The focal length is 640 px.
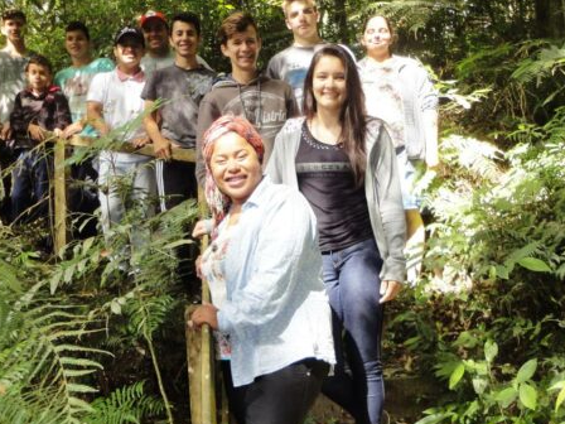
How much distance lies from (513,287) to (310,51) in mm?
2254

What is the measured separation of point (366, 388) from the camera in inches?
135

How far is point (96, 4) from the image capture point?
8733 millimetres

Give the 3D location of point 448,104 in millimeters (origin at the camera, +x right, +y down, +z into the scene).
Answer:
(1944, -1263, 7645)

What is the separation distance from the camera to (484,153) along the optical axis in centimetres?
568

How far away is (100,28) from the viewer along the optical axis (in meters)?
9.04

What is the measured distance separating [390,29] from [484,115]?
293cm

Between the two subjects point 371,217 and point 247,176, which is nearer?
point 247,176

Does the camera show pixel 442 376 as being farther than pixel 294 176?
Yes

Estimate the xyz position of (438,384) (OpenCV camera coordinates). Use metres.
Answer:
(1.09, 1.21, 4.50)

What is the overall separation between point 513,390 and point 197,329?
188cm

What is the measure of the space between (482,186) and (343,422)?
93.6 inches

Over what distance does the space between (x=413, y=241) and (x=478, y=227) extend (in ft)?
1.57

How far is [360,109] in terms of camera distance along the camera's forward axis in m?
3.47

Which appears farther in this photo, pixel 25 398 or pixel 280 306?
pixel 280 306

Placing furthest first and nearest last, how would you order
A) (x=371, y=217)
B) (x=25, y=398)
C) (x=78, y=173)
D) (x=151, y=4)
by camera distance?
(x=151, y=4)
(x=78, y=173)
(x=371, y=217)
(x=25, y=398)

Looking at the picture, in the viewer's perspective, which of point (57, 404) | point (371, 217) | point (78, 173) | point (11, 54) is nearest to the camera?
point (57, 404)

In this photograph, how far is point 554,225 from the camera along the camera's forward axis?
4317 millimetres

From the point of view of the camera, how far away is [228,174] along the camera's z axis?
105 inches

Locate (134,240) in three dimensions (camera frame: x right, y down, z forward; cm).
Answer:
(-88, 17, 373)

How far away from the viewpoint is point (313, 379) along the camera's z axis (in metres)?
2.55

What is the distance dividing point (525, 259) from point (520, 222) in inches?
24.2

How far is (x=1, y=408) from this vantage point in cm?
181
